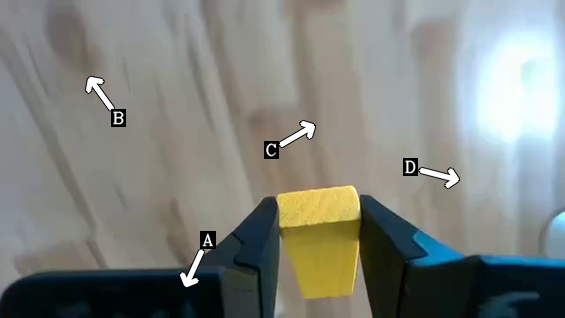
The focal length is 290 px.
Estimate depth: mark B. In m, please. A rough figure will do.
0.14
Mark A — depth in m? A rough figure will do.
0.04
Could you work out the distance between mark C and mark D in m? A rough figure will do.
0.13
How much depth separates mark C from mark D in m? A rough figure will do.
0.05
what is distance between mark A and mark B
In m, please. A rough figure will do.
0.15
